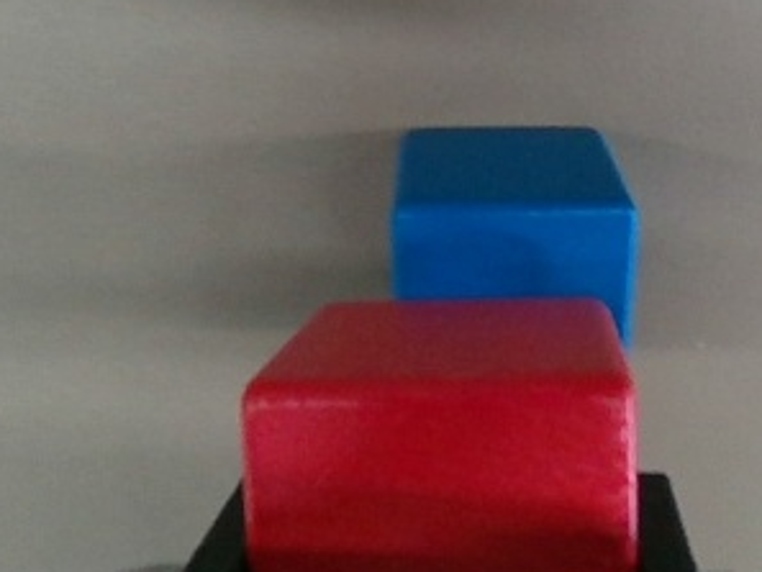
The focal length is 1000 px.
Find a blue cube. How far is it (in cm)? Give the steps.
Position in the image: (516, 224)
Opposite edges: (390, 217), (638, 239)
Span in pixels = √((638 - 390)² + (239 - 217)²) = 249 px
Physical span ≈ 5.0 cm
Depth = focal length · physical span / span in pixels = 1000 · 5.0 / 249 = 20.1 cm
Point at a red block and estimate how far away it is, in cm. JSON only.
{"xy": [440, 555], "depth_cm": 12.8}
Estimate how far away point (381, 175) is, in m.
0.241
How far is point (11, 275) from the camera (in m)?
0.242
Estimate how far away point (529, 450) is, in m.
0.126
